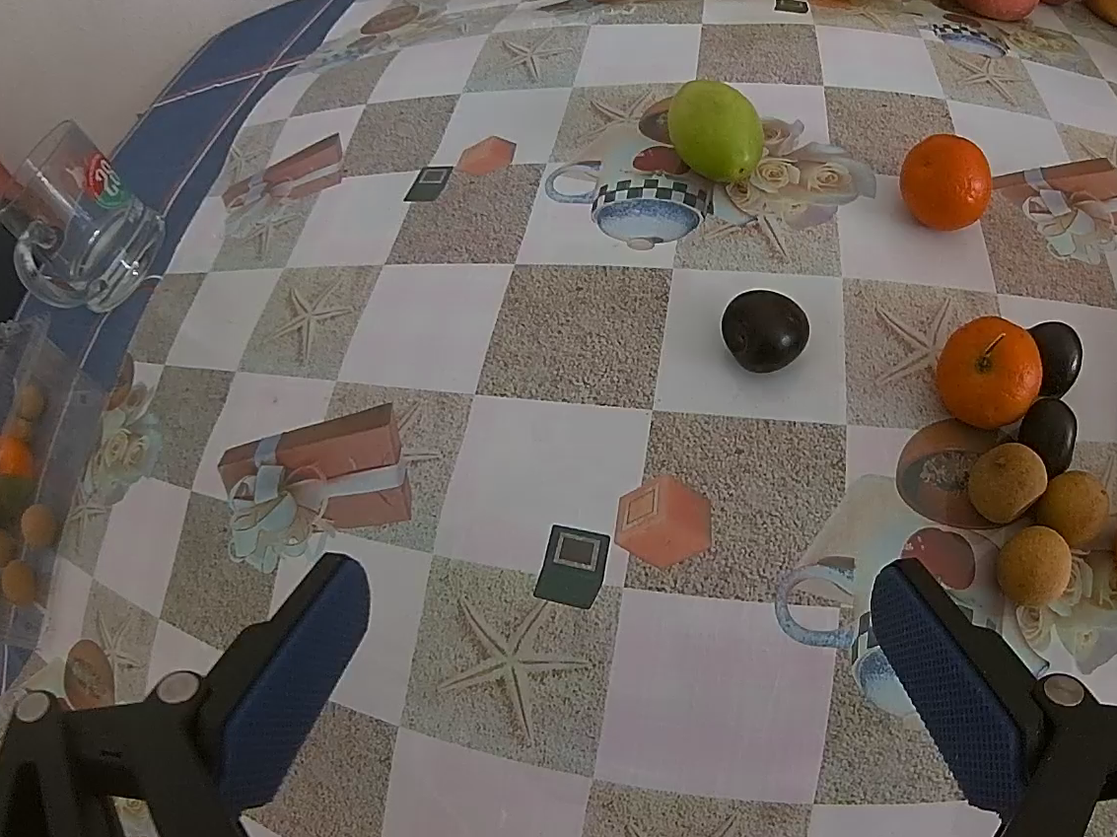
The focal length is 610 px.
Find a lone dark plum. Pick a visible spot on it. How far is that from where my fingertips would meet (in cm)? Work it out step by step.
Where the fingertips would meet: at (613, 538), depth ~ 13.1 cm
Lone dark plum: at (764, 331), depth ~ 19.2 cm
Ahead = object depth - fingertip depth = 19.2 - 13.1 = 6.1 cm
Right of the fingertips ~ 4.9 cm
Down from the fingertips ~ -5.1 cm
Straight-line distance = sqrt(ahead**2 + right**2 + down**2) = sqrt(6.1**2 + 4.9**2 + (-5.1)**2) = 9.3 cm
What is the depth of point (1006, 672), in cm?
6.6
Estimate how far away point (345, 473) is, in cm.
21.5
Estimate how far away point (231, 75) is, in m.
0.428
